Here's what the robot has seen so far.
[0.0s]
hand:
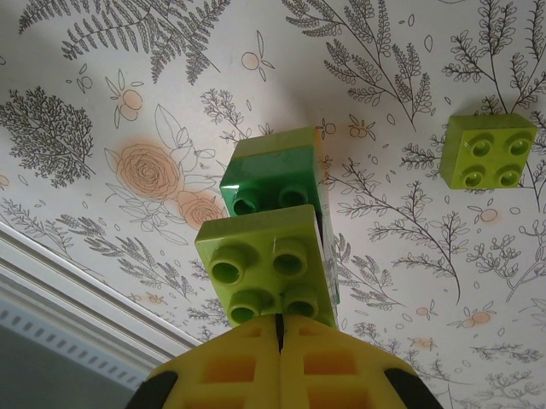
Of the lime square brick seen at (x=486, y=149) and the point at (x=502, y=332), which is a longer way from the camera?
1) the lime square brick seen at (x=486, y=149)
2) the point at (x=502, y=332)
2

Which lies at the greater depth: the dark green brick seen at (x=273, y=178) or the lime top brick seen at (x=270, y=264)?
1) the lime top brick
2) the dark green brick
2

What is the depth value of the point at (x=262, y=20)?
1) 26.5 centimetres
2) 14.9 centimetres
2

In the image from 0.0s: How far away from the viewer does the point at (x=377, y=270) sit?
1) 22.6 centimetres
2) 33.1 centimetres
1

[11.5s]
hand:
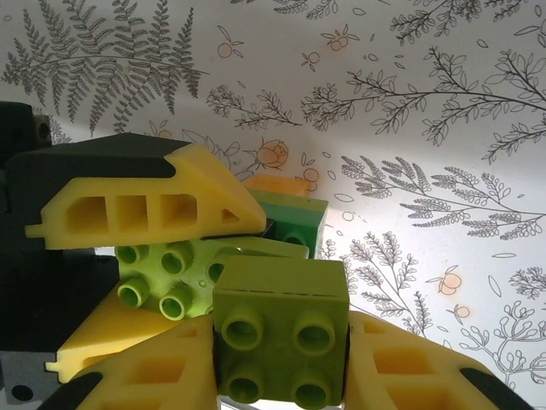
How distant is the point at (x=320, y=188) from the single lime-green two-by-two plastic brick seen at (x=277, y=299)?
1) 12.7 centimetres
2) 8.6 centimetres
1

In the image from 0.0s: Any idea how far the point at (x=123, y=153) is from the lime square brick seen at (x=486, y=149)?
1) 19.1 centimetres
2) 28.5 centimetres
1

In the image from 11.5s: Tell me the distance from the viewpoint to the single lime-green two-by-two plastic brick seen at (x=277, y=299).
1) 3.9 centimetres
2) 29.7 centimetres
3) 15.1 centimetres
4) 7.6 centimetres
4

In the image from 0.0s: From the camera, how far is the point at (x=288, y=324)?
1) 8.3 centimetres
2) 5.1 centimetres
1

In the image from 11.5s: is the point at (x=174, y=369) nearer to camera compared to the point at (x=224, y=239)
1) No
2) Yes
2

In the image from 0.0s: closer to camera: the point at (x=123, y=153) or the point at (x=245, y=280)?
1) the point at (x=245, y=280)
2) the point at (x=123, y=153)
1

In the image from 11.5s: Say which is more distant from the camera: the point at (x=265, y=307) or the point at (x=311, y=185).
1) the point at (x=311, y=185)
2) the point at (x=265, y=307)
1

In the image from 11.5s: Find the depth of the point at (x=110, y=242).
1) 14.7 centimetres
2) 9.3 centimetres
2

